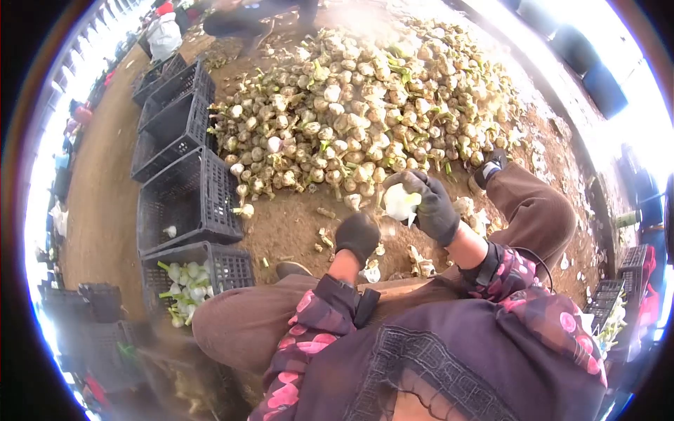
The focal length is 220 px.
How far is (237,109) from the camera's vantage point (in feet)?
2.275

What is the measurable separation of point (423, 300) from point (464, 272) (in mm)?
86

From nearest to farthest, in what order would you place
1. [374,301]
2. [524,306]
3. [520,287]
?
[524,306], [520,287], [374,301]

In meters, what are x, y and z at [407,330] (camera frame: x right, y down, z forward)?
(0.063, 0.129, 0.216)

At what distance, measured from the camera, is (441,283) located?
38.9 cm

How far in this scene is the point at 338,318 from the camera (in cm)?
30.7

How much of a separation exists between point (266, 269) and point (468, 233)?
0.645 meters

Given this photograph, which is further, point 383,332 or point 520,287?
point 520,287

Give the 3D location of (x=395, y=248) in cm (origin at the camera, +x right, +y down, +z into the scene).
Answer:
(14.2, 10.3, 69.8)

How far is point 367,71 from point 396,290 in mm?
668

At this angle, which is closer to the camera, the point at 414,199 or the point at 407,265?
the point at 414,199

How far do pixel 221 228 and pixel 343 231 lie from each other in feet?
1.452

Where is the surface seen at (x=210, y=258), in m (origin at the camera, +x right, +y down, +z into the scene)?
(-0.385, 0.111, 0.487)

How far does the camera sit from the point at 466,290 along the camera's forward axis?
31.5 centimetres

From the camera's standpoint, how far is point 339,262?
366 millimetres

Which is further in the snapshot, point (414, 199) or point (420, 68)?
point (420, 68)

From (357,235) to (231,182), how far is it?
61.8cm

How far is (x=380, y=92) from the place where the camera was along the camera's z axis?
620 millimetres

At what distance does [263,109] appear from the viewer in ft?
2.186

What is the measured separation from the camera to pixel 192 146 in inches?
25.83

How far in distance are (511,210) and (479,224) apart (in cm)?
21.3

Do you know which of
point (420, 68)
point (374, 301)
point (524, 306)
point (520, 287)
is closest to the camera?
point (524, 306)

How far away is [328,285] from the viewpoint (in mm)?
341
